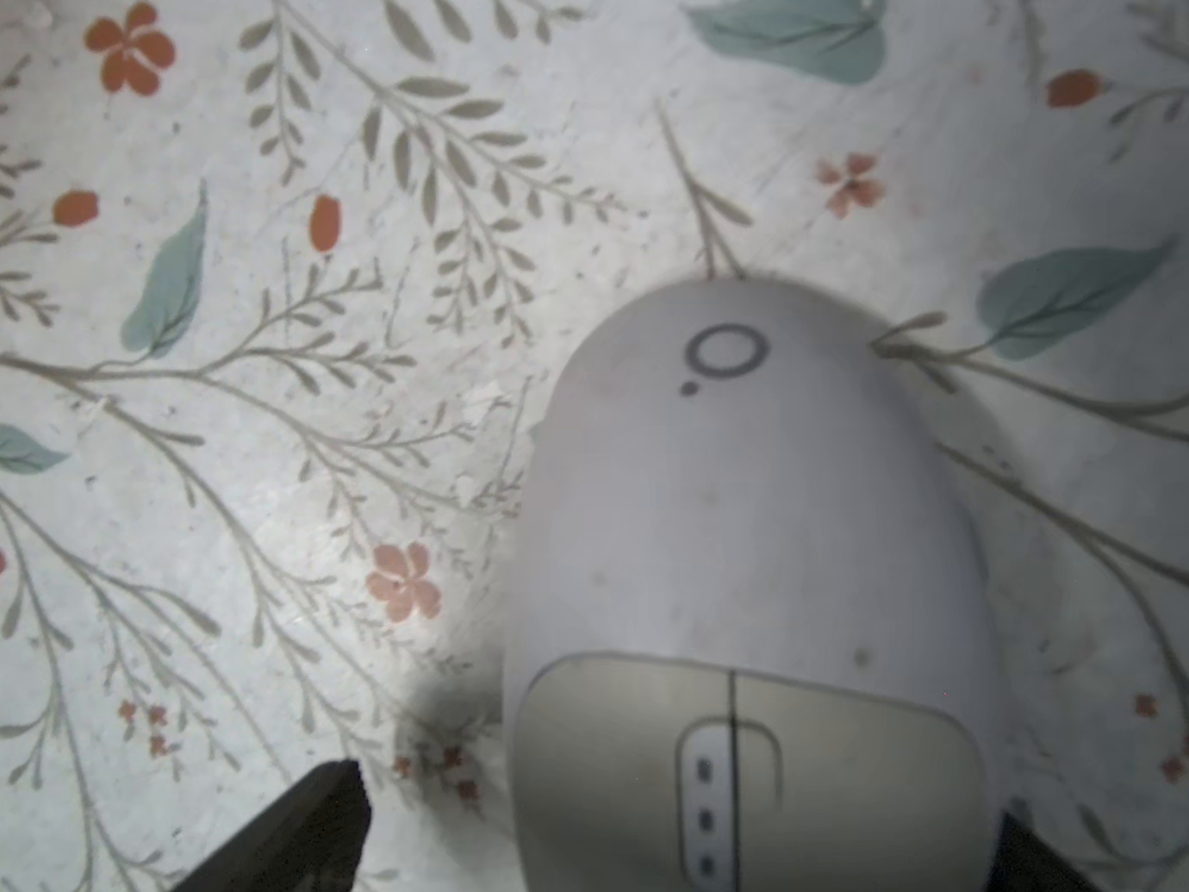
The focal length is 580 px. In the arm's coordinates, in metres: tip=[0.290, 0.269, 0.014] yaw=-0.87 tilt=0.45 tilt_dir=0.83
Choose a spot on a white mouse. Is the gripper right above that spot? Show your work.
White mouse: at (755, 709)
Where the gripper would land: (645, 796)
Error right in the image ≈ 0.014 m
Error up in the image ≈ 0.025 m
Image right, in the arm's axes = (cos(yaw), sin(yaw)) = (cos(-0.87), sin(-0.87)) = (0.645, -0.764)
Image up, in the arm's axes = (-sin(yaw), cos(yaw)) = (0.764, 0.645)
Move = error right · image right + error up · image up = 0.014 · (0.645, -0.764) + 0.025 · (0.764, 0.645) = (0.028, 0.005) m
Target = tip + move = (0.290, 0.269) + (0.028, 0.005) = (0.318, 0.274) m
Length of the move = √(0.028² + 0.005²) = 0.028 m
Lined up (within 0.02 m)? 0.028 ≥ 0.02, so no
